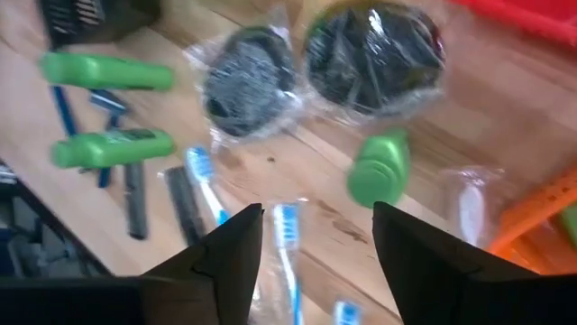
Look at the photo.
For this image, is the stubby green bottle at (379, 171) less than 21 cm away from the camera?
Yes.
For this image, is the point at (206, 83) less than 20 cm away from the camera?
No.
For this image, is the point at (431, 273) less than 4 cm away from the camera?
No.
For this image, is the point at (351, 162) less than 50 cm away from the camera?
Yes.
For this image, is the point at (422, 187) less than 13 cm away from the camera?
No.
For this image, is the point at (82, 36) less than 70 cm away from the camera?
Yes.
